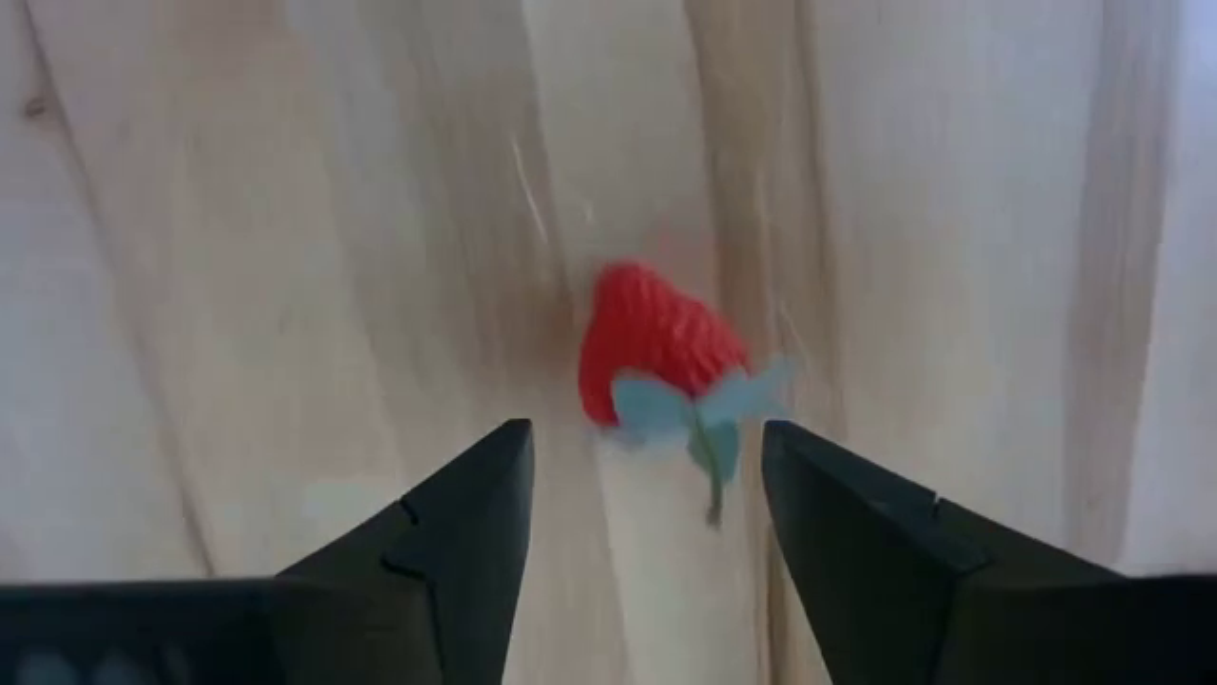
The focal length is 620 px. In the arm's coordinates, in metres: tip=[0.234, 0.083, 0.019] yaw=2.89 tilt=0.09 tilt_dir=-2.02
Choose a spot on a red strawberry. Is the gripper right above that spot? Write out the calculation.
Red strawberry: at (656, 333)
Where the gripper would land: (655, 408)
Error right in the image ≈ -0.001 m
Error up in the image ≈ 0.015 m
Image right, in the arm's axes = (cos(yaw), sin(yaw)) = (cos(2.89), sin(2.89)) = (-0.969, 0.249)
Image up, in the arm's axes = (-sin(yaw), cos(yaw)) = (-0.249, -0.969)
Move = error right · image right + error up · image up = -0.001 · (-0.969, 0.249) + 0.015 · (-0.249, -0.969) = (-0.003, -0.015) m
Goal = tip + move = (0.234, 0.083) + (-0.003, -0.015) = (0.231, 0.068) m
Distance to move = √((-0.003)² + (-0.015)²) = 0.015 m
Lined up (within 0.02 m)? 0.015 < 0.02, so yes
